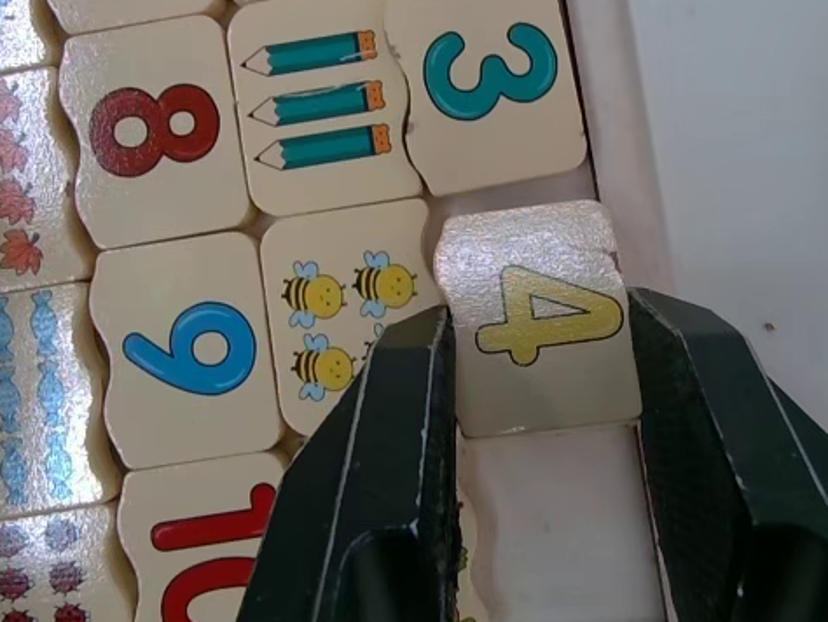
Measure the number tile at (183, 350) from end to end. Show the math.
Physical span ≈ 3.5 cm
Opposite edges: (168, 243), (199, 459)
Span in the image = √((199 − 168)² + (459 − 243)²) = 218 px
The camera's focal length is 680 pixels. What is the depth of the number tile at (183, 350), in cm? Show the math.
Depth = focal length × physical span / span in the image = 680 × 3.5 / 218 = 10.9 cm
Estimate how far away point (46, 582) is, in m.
0.108
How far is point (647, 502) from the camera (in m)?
0.109
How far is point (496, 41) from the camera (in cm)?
10.7
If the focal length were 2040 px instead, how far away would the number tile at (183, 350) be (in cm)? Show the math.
Depth = focal length × physical span / span in the image = 2040 × 3.5 / 218 = 32.8 cm
